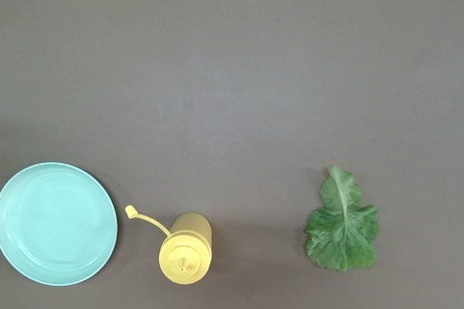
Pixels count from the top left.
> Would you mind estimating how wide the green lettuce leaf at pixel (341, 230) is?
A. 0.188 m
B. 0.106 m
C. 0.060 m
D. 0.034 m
B.
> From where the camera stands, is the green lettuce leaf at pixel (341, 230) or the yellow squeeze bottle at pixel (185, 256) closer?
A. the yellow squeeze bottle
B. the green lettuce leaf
A.
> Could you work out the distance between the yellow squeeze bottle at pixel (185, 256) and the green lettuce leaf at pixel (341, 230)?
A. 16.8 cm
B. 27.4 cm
B.
